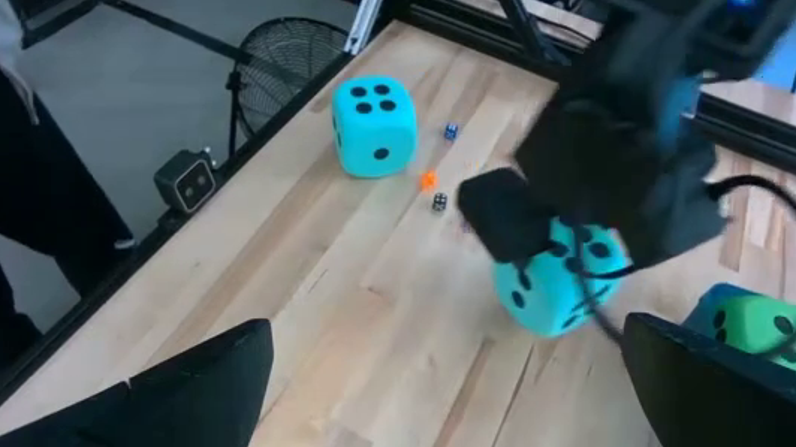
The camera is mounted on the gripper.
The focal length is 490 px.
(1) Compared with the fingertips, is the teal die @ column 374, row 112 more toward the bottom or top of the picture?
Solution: top
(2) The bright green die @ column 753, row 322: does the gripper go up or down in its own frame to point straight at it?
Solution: down
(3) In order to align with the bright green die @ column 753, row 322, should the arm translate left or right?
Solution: right
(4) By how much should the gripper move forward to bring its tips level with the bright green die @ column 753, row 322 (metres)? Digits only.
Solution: 0.260
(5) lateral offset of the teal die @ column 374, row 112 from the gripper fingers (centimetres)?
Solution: 5.0 to the left
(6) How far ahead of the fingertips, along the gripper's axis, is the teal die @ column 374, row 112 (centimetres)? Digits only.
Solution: 42.1
